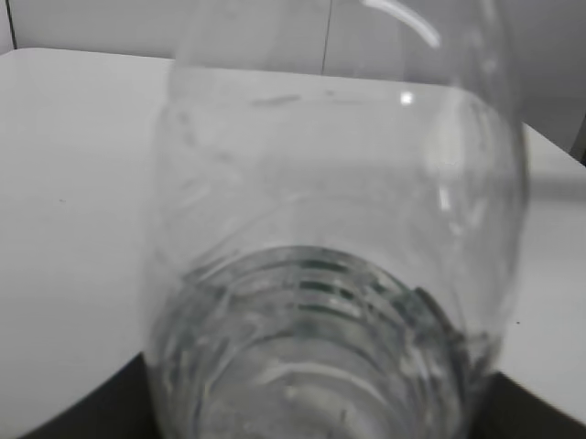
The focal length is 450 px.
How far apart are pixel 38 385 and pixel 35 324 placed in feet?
0.109

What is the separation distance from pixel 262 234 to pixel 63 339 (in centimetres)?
11.8

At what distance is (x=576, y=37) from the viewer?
1.837 feet

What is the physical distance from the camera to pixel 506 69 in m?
0.581

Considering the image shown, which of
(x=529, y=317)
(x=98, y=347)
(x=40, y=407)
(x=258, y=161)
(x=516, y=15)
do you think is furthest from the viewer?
(x=516, y=15)

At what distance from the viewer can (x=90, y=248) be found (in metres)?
0.237

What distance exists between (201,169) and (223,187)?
0.029 m

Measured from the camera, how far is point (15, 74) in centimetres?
46.5

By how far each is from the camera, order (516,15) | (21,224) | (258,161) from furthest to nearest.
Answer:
(516,15) → (258,161) → (21,224)

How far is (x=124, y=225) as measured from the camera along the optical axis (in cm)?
25.8

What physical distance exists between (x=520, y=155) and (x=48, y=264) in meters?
0.379

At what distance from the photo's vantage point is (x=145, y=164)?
326 mm

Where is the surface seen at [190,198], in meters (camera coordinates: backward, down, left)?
(-0.295, -0.004, 0.067)

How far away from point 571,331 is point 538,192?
0.155m

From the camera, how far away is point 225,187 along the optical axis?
0.312 metres

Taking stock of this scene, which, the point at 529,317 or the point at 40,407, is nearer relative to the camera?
the point at 40,407

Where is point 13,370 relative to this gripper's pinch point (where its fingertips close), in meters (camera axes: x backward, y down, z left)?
(-0.050, 0.027, 0.108)

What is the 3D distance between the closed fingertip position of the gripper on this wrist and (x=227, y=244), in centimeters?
14.3

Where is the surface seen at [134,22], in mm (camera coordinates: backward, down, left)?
(-574, -231, 201)

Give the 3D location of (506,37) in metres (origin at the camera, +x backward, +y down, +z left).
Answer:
(-0.571, -0.210, -0.269)

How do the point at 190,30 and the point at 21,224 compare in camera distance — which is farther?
the point at 190,30

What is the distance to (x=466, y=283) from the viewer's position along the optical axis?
25.4cm

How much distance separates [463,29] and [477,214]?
0.350 metres

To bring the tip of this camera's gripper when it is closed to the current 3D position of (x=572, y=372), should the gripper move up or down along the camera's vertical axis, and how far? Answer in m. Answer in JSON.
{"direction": "down", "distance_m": 0.037}

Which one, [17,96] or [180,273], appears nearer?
[180,273]

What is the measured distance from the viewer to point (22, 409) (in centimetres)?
15.7

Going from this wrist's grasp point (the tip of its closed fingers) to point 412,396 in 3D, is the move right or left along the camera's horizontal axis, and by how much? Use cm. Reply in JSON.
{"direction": "right", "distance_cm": 2.5}
